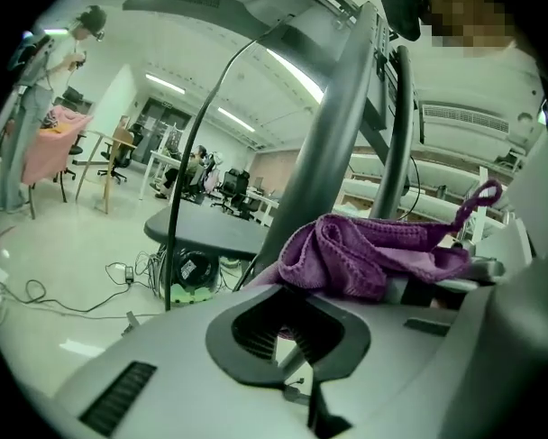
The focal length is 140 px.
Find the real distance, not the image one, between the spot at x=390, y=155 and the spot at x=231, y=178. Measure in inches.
approx 148.7 in

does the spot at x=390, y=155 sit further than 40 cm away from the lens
no

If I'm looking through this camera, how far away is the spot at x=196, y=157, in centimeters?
It's roughly 225.4 cm from the lens.

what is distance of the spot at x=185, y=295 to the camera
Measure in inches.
21.5 in, roughly.

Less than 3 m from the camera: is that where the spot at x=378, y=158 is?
yes

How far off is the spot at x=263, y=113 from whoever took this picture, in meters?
3.005 m or so.

